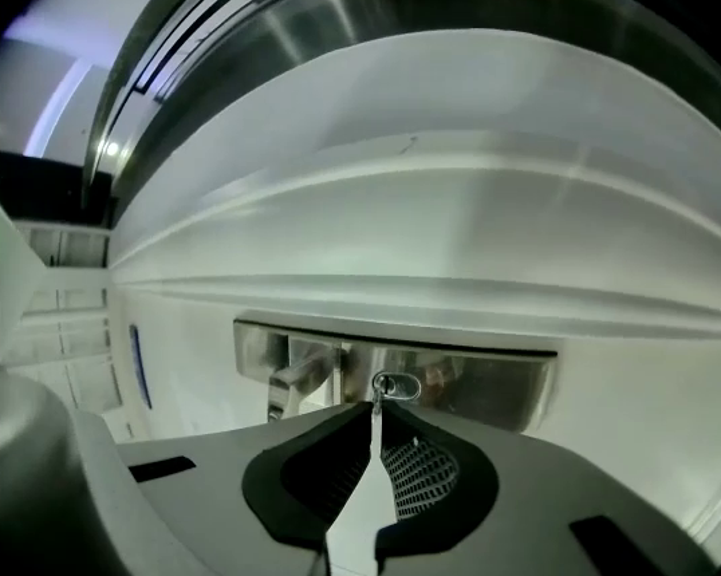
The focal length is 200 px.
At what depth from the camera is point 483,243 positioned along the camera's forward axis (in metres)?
0.105

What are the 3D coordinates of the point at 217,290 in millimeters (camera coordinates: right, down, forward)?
(-154, 0, 195)

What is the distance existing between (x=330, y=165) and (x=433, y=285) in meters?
0.102

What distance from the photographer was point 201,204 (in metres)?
0.179

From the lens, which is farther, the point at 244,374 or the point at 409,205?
the point at 244,374

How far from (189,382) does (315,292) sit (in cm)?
35.5

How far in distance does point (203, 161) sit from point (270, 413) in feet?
1.020

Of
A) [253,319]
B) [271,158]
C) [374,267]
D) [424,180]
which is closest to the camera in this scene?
[424,180]

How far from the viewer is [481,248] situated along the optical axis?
0.348 ft

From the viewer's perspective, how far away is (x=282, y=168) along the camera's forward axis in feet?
0.450

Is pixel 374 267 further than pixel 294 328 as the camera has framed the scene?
No

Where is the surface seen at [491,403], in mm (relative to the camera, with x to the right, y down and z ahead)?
(101, 88, 124)

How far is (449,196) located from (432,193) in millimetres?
10

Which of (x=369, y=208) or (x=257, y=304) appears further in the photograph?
(x=257, y=304)

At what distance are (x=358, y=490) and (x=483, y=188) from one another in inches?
12.23

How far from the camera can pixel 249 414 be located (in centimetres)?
22.7

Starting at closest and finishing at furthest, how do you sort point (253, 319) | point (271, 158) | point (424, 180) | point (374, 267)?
point (424, 180)
point (374, 267)
point (271, 158)
point (253, 319)

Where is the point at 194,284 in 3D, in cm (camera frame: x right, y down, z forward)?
(-20.3, -0.7, 21.2)

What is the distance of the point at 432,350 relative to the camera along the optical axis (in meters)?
0.143

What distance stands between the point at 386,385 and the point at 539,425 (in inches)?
5.50

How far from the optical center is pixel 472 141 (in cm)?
9.3

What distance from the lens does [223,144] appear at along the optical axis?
0.650 feet

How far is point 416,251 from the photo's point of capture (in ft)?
0.392
